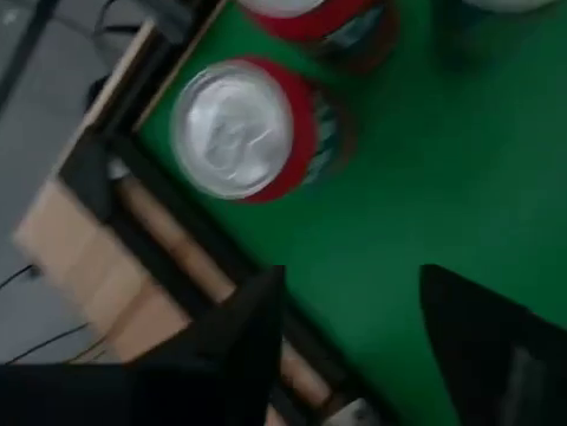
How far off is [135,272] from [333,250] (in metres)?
0.183

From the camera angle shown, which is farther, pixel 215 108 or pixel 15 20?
pixel 15 20

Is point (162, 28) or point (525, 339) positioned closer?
point (525, 339)

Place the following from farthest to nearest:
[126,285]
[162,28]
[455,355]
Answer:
[126,285] > [162,28] > [455,355]

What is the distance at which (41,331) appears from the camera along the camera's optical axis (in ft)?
5.740

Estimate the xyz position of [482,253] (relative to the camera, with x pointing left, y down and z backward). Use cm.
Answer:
(-13.6, 2.8, -25.1)

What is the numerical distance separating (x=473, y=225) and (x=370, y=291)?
0.290 feet

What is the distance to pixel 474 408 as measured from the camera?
0.074 metres

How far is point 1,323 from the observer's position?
1846 millimetres

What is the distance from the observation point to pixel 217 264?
1.011 ft

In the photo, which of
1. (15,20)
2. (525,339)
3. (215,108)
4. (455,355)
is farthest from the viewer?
(15,20)

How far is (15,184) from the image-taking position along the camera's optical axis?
65.24 inches

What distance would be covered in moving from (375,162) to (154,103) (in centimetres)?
18.6

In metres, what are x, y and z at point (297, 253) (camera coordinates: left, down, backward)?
(-0.011, 0.032, -0.301)

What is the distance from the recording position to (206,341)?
2.57 inches

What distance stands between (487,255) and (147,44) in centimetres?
28.8

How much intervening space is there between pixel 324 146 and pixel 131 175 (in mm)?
195

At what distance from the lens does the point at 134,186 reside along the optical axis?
0.330 meters

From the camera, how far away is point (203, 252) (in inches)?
12.16

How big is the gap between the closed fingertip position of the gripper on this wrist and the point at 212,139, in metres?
0.095

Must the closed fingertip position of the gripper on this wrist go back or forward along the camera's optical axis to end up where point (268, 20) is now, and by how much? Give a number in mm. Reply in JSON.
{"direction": "forward", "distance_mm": 45}

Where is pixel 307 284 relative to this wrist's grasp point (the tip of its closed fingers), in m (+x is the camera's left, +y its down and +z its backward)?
(-0.001, 0.036, -0.195)

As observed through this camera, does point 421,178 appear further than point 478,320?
Yes

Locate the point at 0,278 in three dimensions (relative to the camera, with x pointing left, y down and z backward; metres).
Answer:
(1.275, 0.297, -1.818)

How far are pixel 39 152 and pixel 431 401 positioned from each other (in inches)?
67.69

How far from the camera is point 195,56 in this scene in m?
0.302

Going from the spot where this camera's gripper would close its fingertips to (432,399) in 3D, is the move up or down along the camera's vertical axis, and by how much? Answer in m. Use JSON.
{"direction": "down", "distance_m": 0.123}
